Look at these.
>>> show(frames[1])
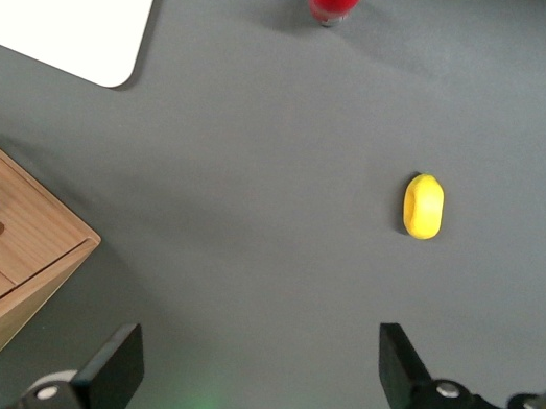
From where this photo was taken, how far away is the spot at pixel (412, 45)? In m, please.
0.483
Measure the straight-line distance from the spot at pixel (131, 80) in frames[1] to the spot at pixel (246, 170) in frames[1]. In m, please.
0.188
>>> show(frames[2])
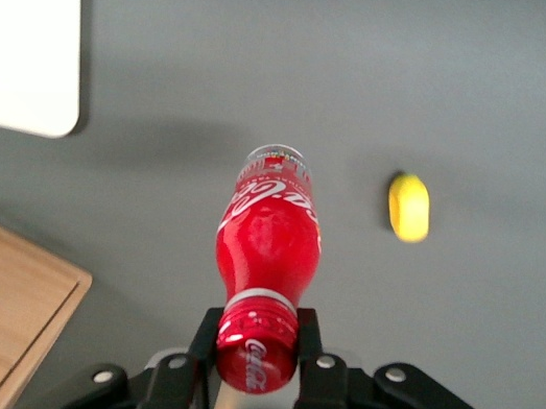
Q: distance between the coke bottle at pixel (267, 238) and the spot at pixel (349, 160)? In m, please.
0.342
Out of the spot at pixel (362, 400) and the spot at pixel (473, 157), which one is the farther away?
spot at pixel (473, 157)
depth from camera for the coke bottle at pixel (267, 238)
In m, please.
0.168
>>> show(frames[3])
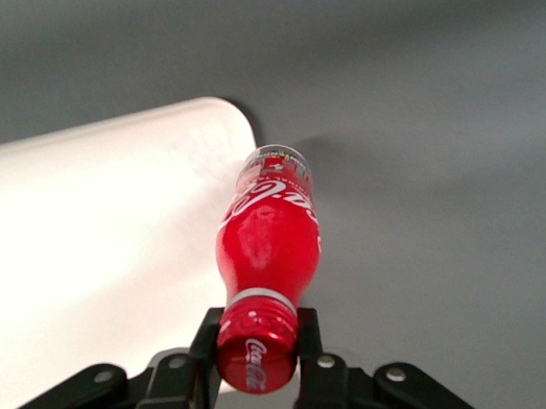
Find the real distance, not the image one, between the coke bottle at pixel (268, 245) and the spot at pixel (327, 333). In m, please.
0.244
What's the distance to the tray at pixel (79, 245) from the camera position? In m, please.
0.358
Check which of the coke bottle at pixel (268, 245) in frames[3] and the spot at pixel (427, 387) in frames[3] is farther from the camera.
coke bottle at pixel (268, 245) in frames[3]
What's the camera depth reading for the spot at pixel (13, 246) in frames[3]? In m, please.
0.359
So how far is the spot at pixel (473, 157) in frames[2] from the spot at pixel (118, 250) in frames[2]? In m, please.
0.480
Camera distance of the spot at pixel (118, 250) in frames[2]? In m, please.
0.559
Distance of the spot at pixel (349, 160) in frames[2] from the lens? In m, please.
0.490
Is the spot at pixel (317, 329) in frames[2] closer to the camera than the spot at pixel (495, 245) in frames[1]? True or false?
True
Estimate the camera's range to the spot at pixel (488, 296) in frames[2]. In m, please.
0.585
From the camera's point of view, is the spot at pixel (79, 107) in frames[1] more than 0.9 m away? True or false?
False
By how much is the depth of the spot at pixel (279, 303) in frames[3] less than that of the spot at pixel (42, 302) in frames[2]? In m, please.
0.367
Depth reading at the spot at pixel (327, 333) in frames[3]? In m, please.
0.380
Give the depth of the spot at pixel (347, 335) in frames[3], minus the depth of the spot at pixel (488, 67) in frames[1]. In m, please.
-0.105
